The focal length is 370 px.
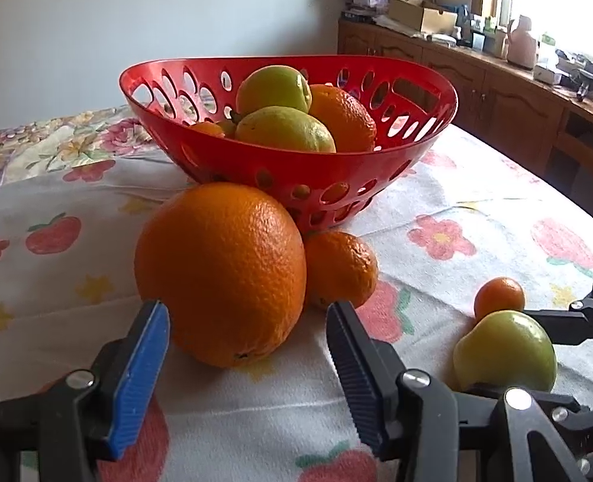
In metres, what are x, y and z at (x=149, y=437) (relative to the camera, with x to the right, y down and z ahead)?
(-0.062, 0.090, 0.137)

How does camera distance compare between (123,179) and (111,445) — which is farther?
(123,179)

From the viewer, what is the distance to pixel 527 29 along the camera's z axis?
1154 millimetres

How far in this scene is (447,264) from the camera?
24.4 cm

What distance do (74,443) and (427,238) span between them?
260mm

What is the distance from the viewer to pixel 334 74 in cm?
33.8

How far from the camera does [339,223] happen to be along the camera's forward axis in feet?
0.86

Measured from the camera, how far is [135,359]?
0.277ft

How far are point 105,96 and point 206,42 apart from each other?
0.65 metres

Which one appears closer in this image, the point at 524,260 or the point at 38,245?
the point at 38,245

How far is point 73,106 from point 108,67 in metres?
0.31

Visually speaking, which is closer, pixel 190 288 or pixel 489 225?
pixel 190 288

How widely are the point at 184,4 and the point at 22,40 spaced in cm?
92.5

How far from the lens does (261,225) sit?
14.5cm

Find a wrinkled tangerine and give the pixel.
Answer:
[339,267]

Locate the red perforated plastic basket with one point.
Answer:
[418, 129]

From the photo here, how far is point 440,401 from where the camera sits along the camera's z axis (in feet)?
0.24

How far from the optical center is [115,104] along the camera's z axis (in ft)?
5.81

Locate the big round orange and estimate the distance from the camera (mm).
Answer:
(220, 273), 132 mm

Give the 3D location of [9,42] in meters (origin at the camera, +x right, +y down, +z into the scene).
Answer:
(-1.486, -1.038, 1.255)
